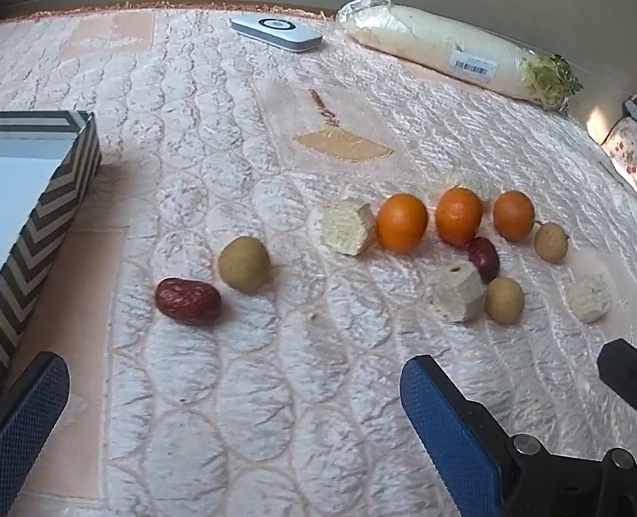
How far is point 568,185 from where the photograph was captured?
344 mm

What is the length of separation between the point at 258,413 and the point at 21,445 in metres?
0.10

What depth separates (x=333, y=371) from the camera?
16.8 cm

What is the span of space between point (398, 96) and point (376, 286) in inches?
9.33

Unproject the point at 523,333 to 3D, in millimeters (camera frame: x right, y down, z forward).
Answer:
(121, 42, 209)

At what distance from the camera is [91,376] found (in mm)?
137

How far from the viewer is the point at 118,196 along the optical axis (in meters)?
0.20

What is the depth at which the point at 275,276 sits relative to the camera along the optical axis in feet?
0.63

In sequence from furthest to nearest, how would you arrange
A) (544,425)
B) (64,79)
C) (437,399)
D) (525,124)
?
(525,124) → (64,79) → (544,425) → (437,399)

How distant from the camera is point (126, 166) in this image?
0.22 meters

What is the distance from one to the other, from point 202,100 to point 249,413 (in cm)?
23.7

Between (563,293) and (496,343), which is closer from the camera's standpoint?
(496,343)

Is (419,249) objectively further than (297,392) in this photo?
Yes

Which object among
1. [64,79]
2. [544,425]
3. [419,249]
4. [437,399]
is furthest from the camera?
[64,79]

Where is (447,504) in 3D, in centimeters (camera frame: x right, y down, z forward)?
(5.9, 10.1, 13.9)

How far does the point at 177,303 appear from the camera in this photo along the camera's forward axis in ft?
0.51

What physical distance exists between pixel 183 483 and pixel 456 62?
0.47 m

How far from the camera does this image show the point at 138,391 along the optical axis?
0.457 feet

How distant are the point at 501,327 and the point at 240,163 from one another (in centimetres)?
18.3

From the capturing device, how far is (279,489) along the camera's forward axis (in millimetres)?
130

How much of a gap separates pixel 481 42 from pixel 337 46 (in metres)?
0.18

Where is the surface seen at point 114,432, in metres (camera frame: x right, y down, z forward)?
(-0.073, 0.066, 0.126)

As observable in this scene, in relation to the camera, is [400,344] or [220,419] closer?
[220,419]
